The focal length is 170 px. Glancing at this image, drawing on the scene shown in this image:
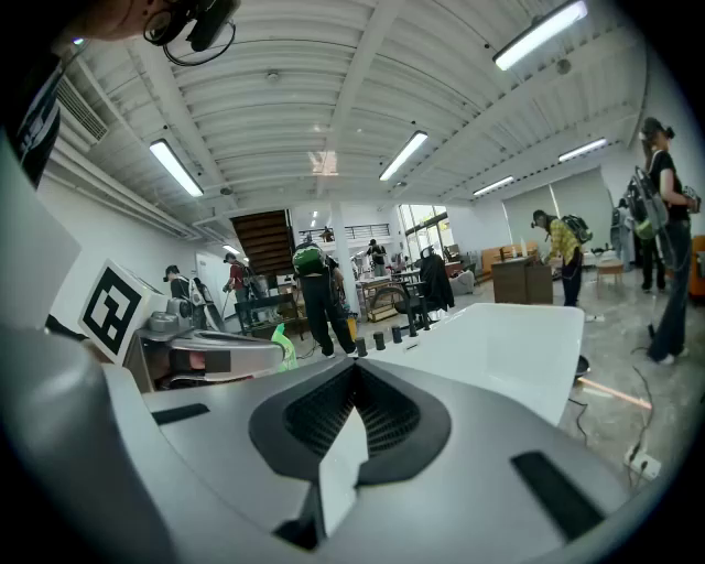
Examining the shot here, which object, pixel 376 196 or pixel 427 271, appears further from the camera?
pixel 376 196

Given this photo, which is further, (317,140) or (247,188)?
(247,188)

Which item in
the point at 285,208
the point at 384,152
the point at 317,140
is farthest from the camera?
the point at 285,208

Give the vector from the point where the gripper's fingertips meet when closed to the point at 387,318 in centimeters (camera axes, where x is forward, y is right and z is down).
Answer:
(290.5, 60.7, 70.9)

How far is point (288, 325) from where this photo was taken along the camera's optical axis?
288.5cm

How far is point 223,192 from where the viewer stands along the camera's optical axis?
1889 mm

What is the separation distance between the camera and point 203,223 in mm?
2610

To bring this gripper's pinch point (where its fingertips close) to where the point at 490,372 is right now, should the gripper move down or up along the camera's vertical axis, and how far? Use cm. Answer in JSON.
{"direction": "down", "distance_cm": 57.2}

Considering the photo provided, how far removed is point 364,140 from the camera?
6.703 feet

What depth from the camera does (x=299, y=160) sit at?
2210 mm

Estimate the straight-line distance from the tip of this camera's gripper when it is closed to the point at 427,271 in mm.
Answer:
2099

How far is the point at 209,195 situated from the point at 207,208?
18.11 inches

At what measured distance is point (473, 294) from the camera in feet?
10.656

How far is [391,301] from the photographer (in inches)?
137.47

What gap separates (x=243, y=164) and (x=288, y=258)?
2.738m

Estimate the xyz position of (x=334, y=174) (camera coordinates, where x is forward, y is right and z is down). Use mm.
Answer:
(2551, -349, -1755)

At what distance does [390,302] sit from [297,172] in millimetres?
3110

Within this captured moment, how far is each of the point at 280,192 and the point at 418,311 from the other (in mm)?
3253

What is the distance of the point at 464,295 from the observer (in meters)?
3.325

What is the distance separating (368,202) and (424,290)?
268.5cm

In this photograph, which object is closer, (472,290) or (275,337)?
(275,337)

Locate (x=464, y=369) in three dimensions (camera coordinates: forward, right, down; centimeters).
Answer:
(84.2, 67.4, 56.6)

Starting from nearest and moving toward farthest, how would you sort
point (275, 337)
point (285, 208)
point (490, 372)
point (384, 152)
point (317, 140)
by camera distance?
point (275, 337), point (490, 372), point (317, 140), point (384, 152), point (285, 208)

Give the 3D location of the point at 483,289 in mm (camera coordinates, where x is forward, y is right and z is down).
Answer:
(3407, 3063, 269)

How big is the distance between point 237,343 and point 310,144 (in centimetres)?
271.9

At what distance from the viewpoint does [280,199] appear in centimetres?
301.0

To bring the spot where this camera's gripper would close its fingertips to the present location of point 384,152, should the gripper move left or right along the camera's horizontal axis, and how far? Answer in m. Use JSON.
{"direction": "right", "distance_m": 0.509}
